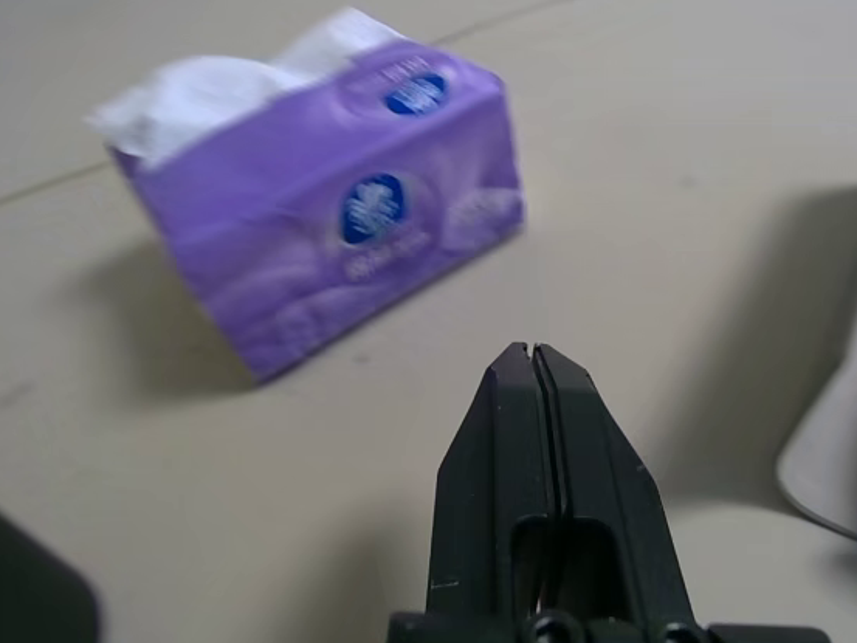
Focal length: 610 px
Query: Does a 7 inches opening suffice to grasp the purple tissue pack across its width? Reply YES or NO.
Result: YES
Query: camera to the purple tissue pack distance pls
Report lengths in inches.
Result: Its depth is about 7.1 inches.
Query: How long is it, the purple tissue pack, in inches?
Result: It's 4.6 inches long.
